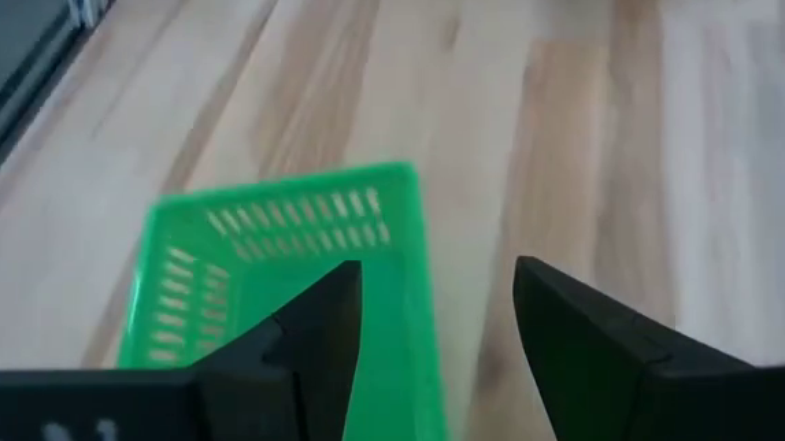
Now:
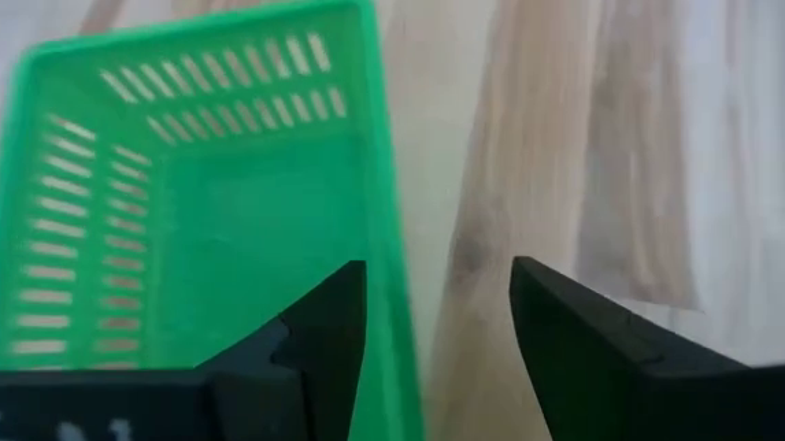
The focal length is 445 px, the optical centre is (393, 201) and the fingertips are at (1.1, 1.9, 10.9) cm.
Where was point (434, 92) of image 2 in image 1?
[462, 220]
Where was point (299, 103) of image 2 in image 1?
[353, 233]
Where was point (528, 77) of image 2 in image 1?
[541, 210]
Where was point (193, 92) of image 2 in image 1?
[271, 227]
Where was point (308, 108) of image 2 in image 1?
[360, 237]
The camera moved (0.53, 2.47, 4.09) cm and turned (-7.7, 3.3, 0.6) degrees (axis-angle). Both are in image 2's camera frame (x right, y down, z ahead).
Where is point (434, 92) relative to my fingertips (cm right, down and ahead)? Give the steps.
In image 1: (462, 220)
Lens distortion: small
With the camera's turn undone = (462, 220) rotated by (7.7, -3.3, -0.6) degrees = (436, 160)
Disparity in y = 160 − 92 = 68 px
Pixels from centre = 160 − 201 = -41 px
Depth = (focal length × move down − pixels from centre × move ahead) ÷ disparity = (445 × 2.47 − (-41) × 4.09) ÷ 68 = (1099.15 − (-167.69)) ÷ 68 = 1266.84 ÷ 68 = 18.6 cm
Right of the camera = (x − centre x) × depth ÷ focal length = (434 − 393) × 18.6 ÷ 445 = 1.7 cm
Down from the camera = (y − centre y) × depth ÷ focal length = (92 − 201) × 18.6 ÷ 445 = -4.6 cm
From the fingertips = (right, down, depth) − fingertips = (1.7, -4.6, 18.6) − (1.1, 1.9, 10.9) = (0.6, -6.5, 7.7) cm
Is that point where the fingertips would close? no
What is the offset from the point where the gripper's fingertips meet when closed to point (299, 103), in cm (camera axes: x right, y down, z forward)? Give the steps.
In image 1: (353, 233)
Lens distortion: small
With the camera's turn undone = (353, 233) rotated by (7.7, -3.3, -0.6) degrees = (327, 174)
Disparity in y = 174 − 103 = 71 px
Pixels from centre = 174 − 201 = -27 px
Depth = (focal length × move down − pixels from centre × move ahead) ÷ disparity = (445 × 2.47 − (-27) × 4.09) ÷ 71 = (1099.15 − (-110.43)) ÷ 71 = 1209.58 ÷ 71 = 17.0 cm
Right of the camera = (x − centre x) × depth ÷ focal length = (299 − 393) × 17.0 ÷ 445 = -3.6 cm
Down from the camera = (y − centre y) × depth ÷ focal length = (103 − 201) × 17.0 ÷ 445 = -3.7 cm
From the fingertips = (right, down, depth) − fingertips = (-3.6, -3.7, 17.0) − (1.1, 1.9, 10.9) = (-4.7, -5.6, 6.1) cm
Is that point where the fingertips would close? no
